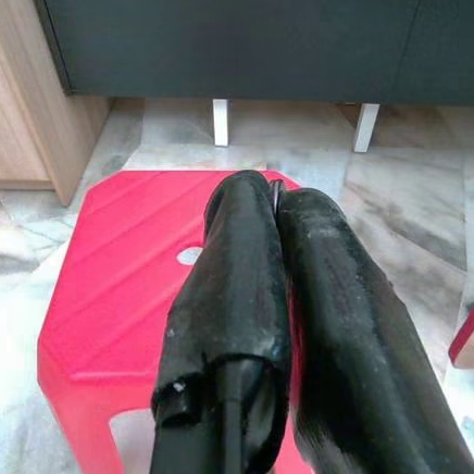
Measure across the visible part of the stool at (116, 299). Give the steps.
Physical span ~ 29.6 cm
Edges: (67, 438), (163, 172)
Span in pixels = sqrt((163 - 67)**2 + (438 - 172)**2) = 283 px
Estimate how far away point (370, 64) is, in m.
0.975
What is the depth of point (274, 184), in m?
0.094
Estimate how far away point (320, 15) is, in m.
0.900
